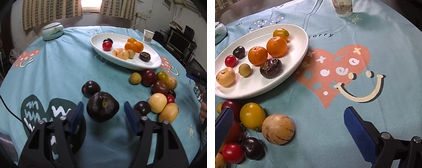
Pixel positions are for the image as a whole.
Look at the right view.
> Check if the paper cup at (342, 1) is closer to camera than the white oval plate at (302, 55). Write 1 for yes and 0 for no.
0
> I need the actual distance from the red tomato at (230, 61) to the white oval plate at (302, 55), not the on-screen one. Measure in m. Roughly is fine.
around 0.19 meters
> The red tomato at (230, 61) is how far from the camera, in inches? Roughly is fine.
around 10 inches
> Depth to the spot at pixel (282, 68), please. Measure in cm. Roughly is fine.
around 25 centimeters
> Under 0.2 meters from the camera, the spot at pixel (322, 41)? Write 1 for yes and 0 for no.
0
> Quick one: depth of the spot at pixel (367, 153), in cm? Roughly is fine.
around 8 centimeters
